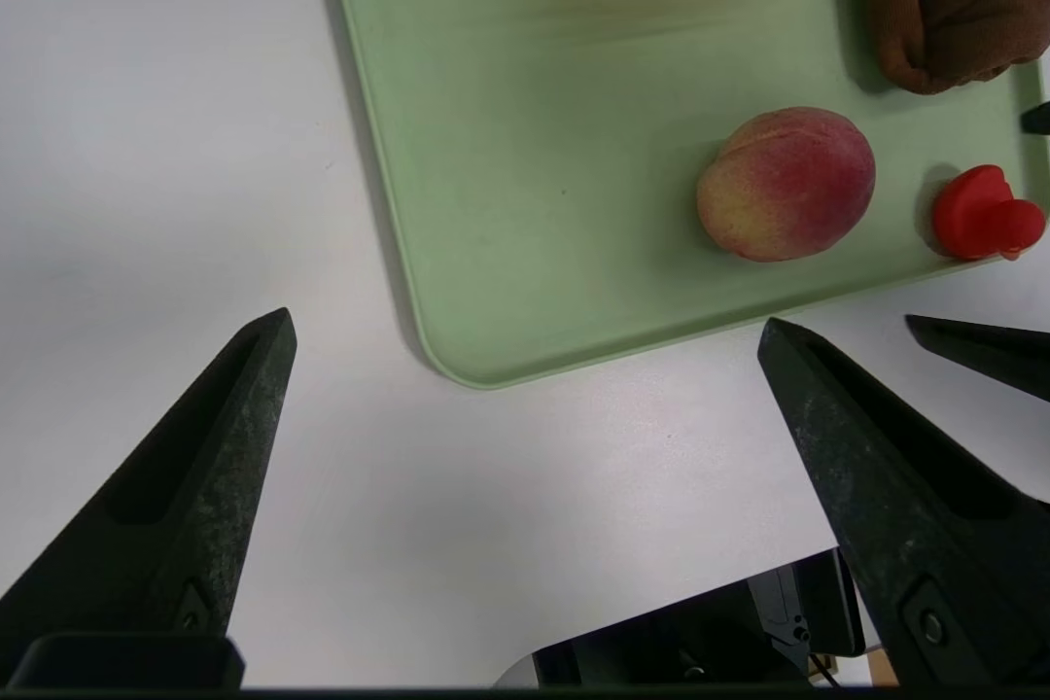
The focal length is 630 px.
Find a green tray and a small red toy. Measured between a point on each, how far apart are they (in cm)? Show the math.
Green tray: at (557, 105), depth ≈ 31.2 cm
Small red toy: at (989, 225), depth ≈ 33.4 cm
Gap across the image ≈ 24.2 cm
Depth gap = 33.4 - 31.2 = 2.2 cm
Distance = √(gap across the image² + depth gap²) = √(24.2² + 2.2²) = 24.3 cm
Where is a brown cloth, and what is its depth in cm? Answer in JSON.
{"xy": [950, 42], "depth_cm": 31.0}
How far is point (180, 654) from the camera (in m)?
0.059
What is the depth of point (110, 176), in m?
0.276
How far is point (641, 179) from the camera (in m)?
0.323
